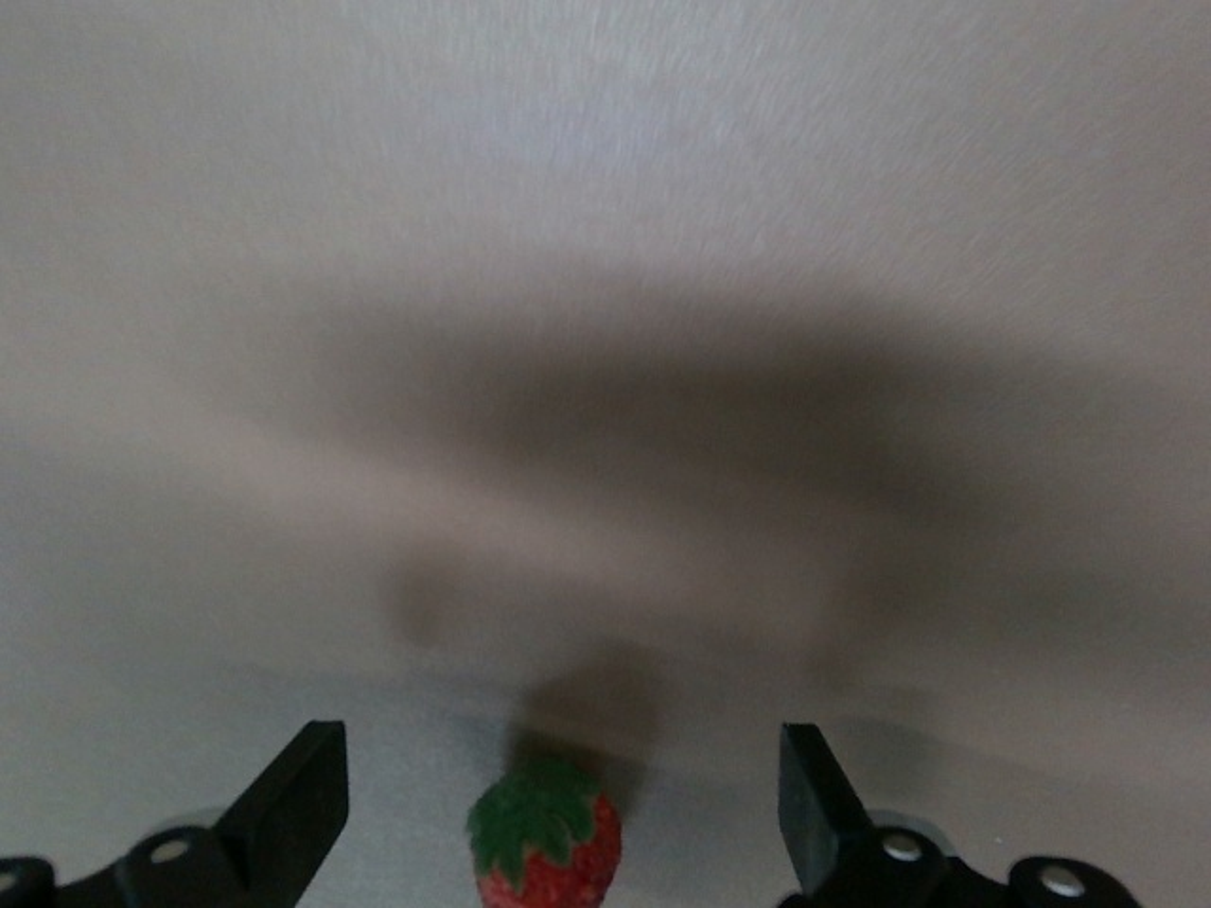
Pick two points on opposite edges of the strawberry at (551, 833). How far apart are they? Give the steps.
Physical span ~ 3.1 cm
Opposite edges: (468, 833), (619, 833)
Apparent span = 619 - 468 = 151 px
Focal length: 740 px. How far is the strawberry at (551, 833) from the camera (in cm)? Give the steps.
Distance from the camera = focal length * physical span / apparent span = 740 * 3.1 / 151 = 15.2 cm
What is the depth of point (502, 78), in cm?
11.9
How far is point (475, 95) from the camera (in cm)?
12.0
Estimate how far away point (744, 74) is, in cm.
11.6
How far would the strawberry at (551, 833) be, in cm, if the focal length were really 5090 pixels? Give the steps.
Distance from the camera = focal length * physical span / apparent span = 5090 * 3.1 / 151 = 104.5 cm
